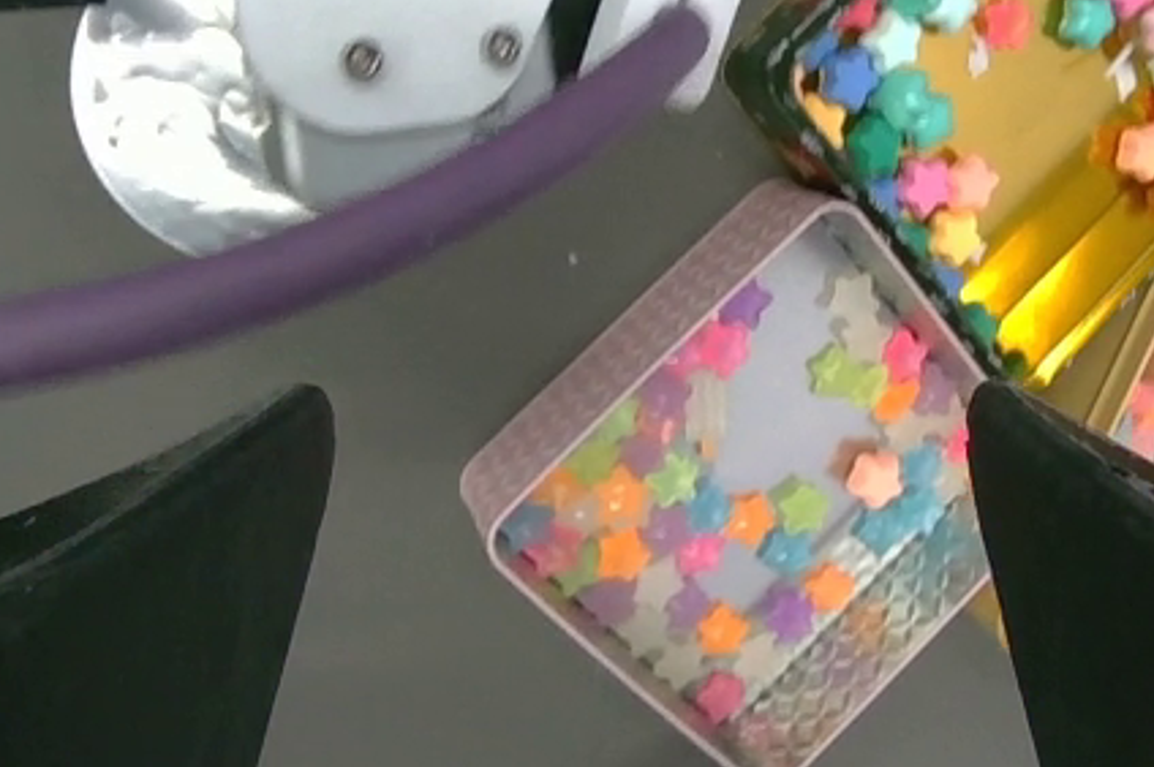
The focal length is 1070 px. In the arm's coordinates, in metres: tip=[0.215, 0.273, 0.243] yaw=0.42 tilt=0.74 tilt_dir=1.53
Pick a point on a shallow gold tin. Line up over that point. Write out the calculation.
Shallow gold tin: at (1076, 235)
Spot straight below the gripper: (398, 180)
Gap right in the image ≈ 0.280 m
Gap up in the image ≈ -0.034 m
Image right, in the arm's axes = (cos(yaw), sin(yaw)) = (cos(0.42), sin(0.42)) = (0.913, 0.408)
Image up, in the arm's axes = (-sin(yaw), cos(yaw)) = (-0.408, 0.913)
Move = gap right × image right + gap up × image up = 0.280 × (0.913, 0.408) + (-0.034) × (-0.408, 0.913) = (0.270, 0.083) m
New position = tip + move = (0.215, 0.273) + (0.270, 0.083) = (0.485, 0.356) m
Length of the move = √(0.270² + 0.083²) = 0.282 m
Lined up already (within 0.02 m)? 0.282 ≥ 0.02, so no
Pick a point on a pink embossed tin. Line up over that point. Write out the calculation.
Pink embossed tin: at (733, 499)
Spot straight below the gripper: (398, 180)
Gap right in the image ≈ 0.122 m
Gap up in the image ≈ -0.131 m
Image right, in the arm's axes = (cos(yaw), sin(yaw)) = (cos(0.42), sin(0.42)) = (0.913, 0.408)
Image up, in the arm's axes = (-sin(yaw), cos(yaw)) = (-0.408, 0.913)
Move = gap right × image right + gap up × image up = 0.122 × (0.913, 0.408) + (-0.131) × (-0.408, 0.913) = (0.165, -0.070) m
New position = tip + move = (0.215, 0.273) + (0.165, -0.070) = (0.380, 0.203) m
Length of the move = √(0.165² + (-0.070)²) = 0.179 m
Lined up already (within 0.02 m)? 0.179 ≥ 0.02, so no
